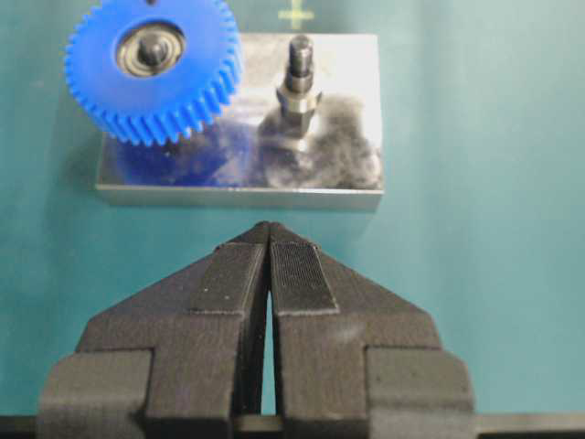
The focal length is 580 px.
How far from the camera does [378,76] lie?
0.35 meters

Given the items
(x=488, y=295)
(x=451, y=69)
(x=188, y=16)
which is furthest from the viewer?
(x=451, y=69)

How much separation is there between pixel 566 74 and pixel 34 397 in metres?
0.35

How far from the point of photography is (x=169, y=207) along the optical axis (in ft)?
1.05

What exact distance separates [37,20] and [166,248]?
179 millimetres

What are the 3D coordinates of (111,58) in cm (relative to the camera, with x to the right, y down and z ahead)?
(-7.6, -7.0, 25.9)

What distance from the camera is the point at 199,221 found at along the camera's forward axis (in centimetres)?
31.7

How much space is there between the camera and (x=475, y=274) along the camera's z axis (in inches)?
12.00

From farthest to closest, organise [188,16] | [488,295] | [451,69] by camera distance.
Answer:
[451,69]
[488,295]
[188,16]

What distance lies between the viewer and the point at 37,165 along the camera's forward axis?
330 millimetres

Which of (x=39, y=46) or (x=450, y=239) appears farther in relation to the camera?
(x=39, y=46)

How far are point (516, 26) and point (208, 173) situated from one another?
0.22 meters

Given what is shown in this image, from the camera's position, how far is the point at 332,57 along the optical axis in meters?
0.33

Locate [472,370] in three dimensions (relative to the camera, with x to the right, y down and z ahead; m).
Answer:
(0.094, 0.077, 0.287)

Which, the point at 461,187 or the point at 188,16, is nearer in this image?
the point at 188,16

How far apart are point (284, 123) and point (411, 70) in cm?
9.5

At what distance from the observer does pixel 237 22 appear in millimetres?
367

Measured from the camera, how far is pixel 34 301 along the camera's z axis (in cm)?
30.1

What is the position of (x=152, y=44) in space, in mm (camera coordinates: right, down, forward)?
(-58, -77, 261)

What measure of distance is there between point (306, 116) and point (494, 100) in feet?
0.40

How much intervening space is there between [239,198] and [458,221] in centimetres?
11.9

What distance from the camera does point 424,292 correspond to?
0.30 meters

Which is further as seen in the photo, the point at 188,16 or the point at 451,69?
the point at 451,69
